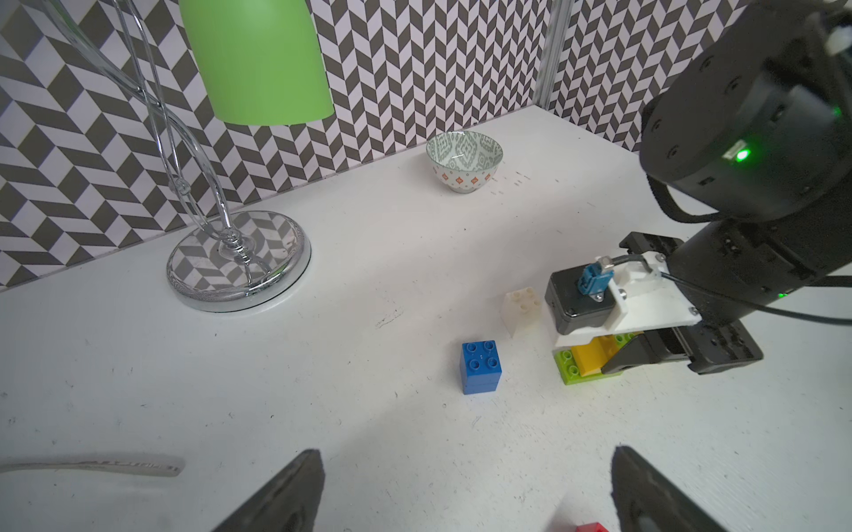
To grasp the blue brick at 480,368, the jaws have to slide right.
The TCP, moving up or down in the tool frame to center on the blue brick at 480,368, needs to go 91 mm down.
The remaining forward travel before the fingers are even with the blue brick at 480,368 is 138 mm.
